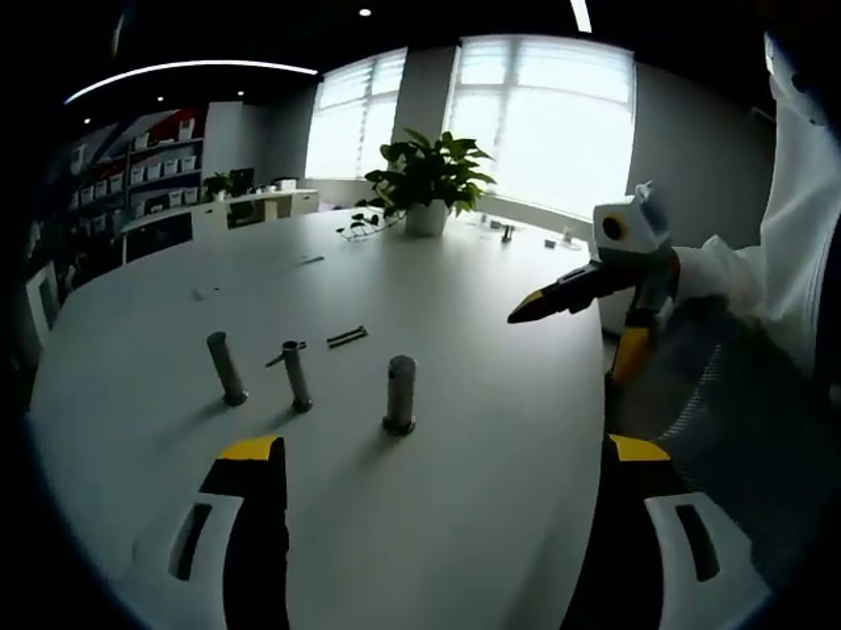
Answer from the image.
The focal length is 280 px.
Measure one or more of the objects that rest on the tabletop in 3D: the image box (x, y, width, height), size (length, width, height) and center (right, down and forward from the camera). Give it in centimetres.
metal cylindrical pin: [382, 356, 35, 80]; [2.1, 1.6, 6.6]; [-1.5, 6.4, 19.9] cm

